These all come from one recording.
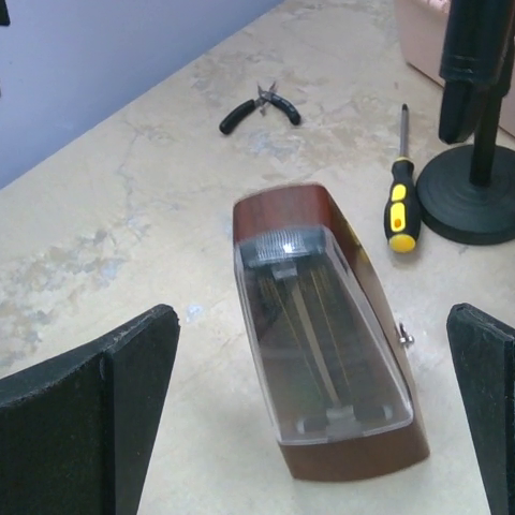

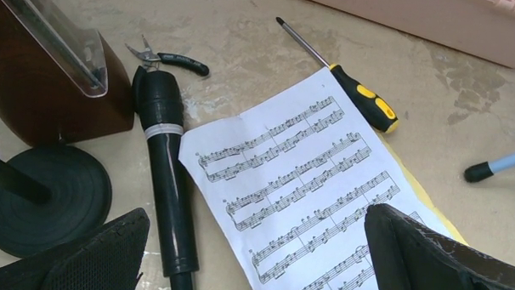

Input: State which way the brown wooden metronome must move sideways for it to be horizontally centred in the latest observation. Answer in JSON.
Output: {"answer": "right"}
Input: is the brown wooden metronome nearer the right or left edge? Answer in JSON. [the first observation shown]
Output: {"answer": "right"}
